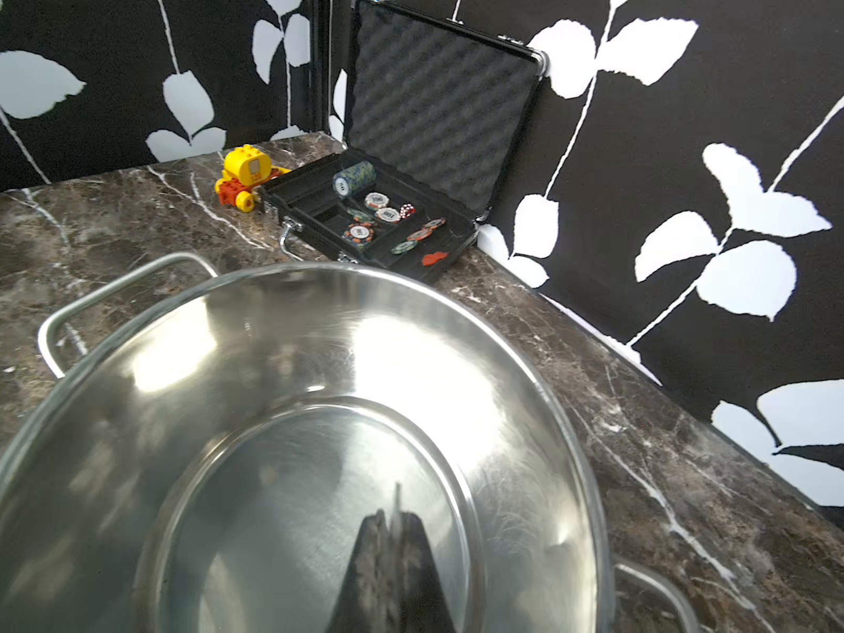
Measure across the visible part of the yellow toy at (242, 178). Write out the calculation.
Real span ≈ 9.8 cm
Opposite edges: (220, 202), (266, 154)
Span in the image = √((266 − 220)² + (202 − 154)²) = 66 px
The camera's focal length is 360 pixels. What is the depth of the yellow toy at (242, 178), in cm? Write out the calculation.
Depth = focal length × real span ÷ span in the image = 360 × 9.8 ÷ 66 = 53.5 cm
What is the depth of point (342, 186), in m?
0.579
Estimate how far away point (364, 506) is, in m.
0.311
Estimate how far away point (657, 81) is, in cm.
36.6
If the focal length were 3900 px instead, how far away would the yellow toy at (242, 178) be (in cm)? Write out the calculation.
Depth = focal length × real span ÷ span in the image = 3900 × 9.8 ÷ 66 = 579.1 cm
